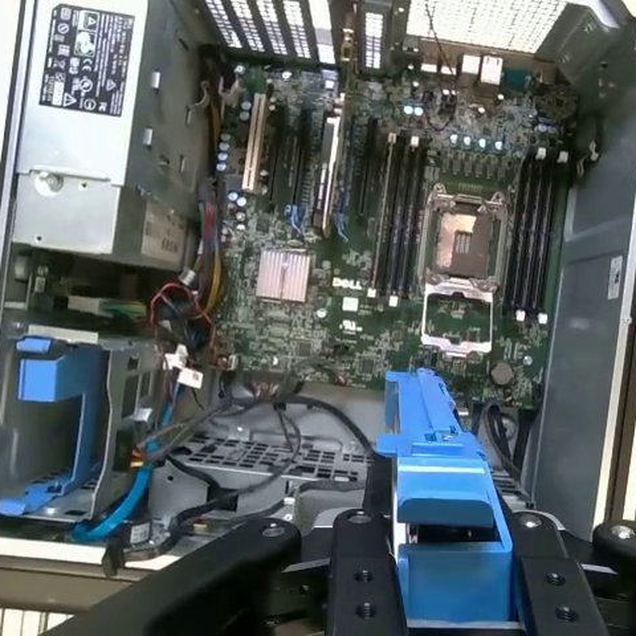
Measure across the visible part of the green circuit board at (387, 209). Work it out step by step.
True span ≈ 28.3 cm
Edge pixels: (368, 387), (402, 79)
Apparent span = √((402 − 368)² + (387 − 79)²) = 310 px
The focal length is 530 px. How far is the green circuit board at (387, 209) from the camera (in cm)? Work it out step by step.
Distance from the camera = focal length × true span ÷ apparent span = 530 × 28.3 ÷ 310 = 48.4 cm
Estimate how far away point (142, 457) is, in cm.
28.9
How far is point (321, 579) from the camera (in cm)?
10.5
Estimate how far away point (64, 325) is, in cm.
36.1
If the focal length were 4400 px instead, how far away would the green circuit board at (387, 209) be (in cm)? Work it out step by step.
Distance from the camera = focal length × true span ÷ apparent span = 4400 × 28.3 ÷ 310 = 401.7 cm
